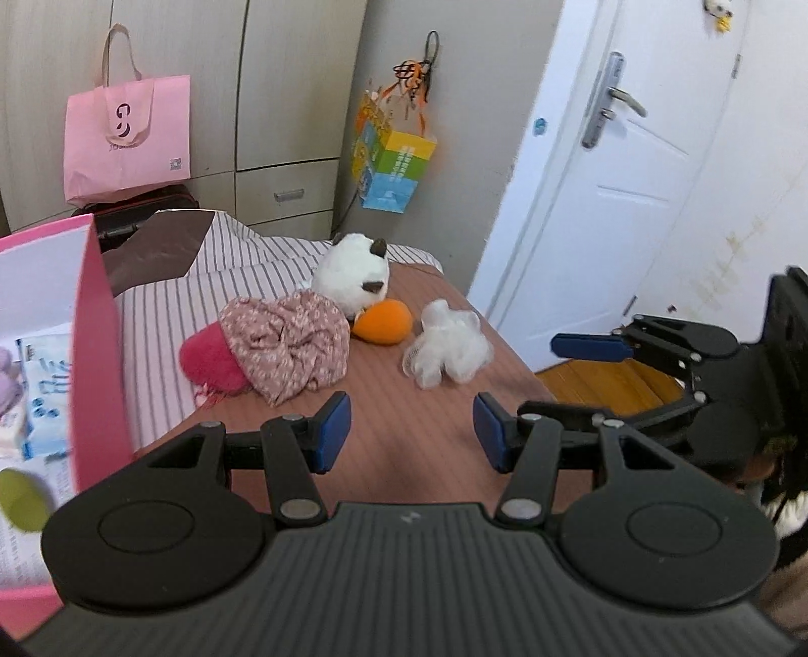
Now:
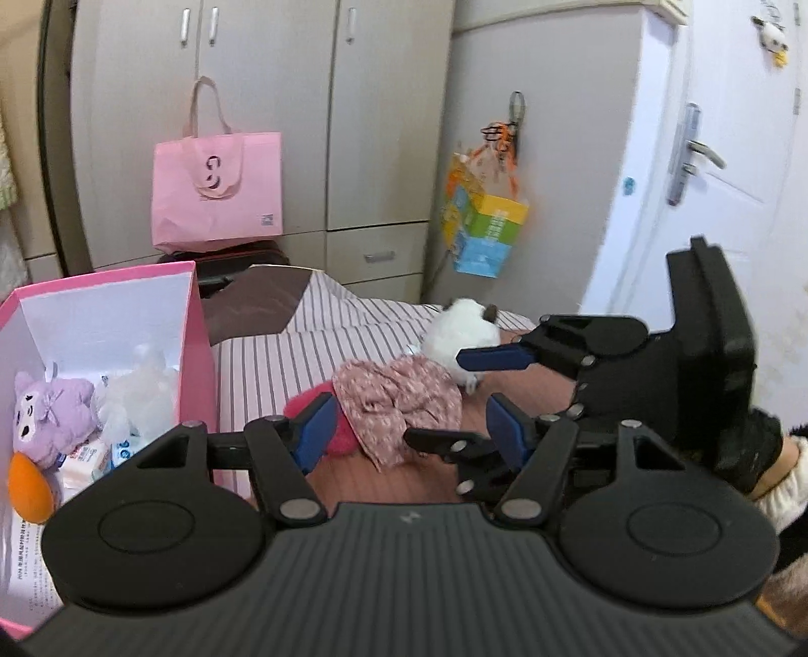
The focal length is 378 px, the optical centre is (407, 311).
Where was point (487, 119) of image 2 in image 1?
[401, 57]
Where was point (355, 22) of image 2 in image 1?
out of view
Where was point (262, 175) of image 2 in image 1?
[170, 119]
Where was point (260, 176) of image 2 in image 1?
[168, 121]
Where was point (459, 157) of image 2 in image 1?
[369, 94]
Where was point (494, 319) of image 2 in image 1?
[383, 252]
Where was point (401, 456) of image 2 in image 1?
[290, 390]
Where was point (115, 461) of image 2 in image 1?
[31, 422]
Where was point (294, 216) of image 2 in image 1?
[204, 158]
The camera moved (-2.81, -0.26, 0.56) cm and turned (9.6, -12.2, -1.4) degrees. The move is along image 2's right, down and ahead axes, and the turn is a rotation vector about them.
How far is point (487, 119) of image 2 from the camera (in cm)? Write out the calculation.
In image 1: (401, 57)
Lens distortion: too large to triangulate
Depth ≈ 87.7 cm
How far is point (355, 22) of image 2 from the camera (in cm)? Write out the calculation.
In image 1: out of view, so can't triangulate
Depth ≈ 76.6 cm
